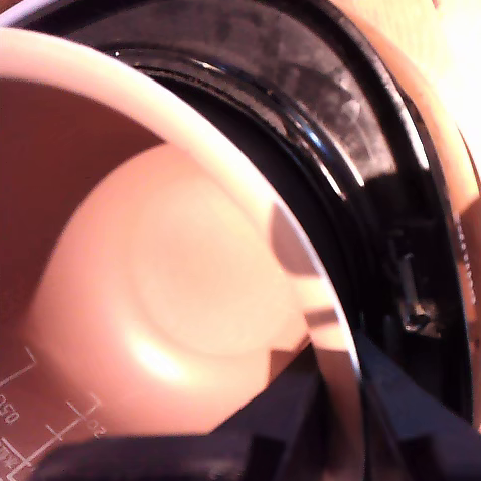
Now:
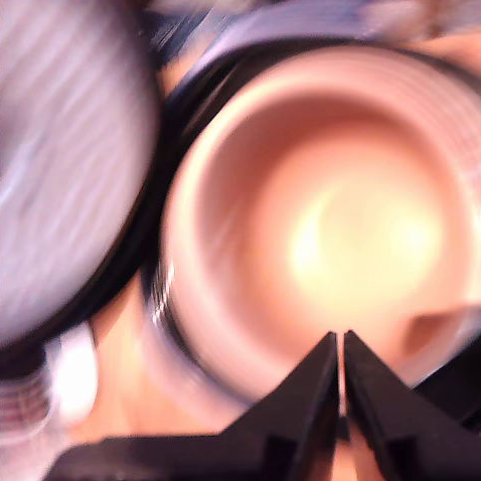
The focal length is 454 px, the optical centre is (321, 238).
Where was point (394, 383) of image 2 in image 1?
on the gripper
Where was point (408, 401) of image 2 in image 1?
on the gripper
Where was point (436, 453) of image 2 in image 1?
on the gripper
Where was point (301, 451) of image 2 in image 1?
on the gripper
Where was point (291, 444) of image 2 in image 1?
on the gripper
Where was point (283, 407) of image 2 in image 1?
on the gripper
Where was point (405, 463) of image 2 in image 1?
on the gripper
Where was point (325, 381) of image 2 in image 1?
on the gripper
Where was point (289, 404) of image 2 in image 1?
on the gripper
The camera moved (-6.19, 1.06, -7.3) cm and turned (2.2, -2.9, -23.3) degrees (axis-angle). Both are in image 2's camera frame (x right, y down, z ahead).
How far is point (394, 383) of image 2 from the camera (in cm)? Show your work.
Match in image 1: it moves with the camera, so can't triangulate
Depth by eye ≈ 9.8 cm
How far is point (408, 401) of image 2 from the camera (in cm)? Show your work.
Match in image 1: it moves with the camera, so can't triangulate
Depth by eye ≈ 9.0 cm
